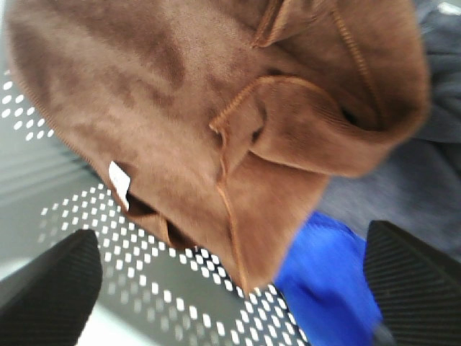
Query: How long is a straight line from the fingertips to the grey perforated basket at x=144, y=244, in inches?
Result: Roughly 6.7 inches
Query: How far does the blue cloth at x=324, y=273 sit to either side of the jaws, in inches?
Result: 2.7 inches to the right
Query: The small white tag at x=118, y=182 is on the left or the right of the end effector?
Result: Left
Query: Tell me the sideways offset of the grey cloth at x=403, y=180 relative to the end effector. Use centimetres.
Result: 11.0 centimetres to the right
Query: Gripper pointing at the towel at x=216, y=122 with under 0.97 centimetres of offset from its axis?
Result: No
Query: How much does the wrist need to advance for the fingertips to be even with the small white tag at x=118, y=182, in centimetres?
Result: Roughly 17.2 centimetres
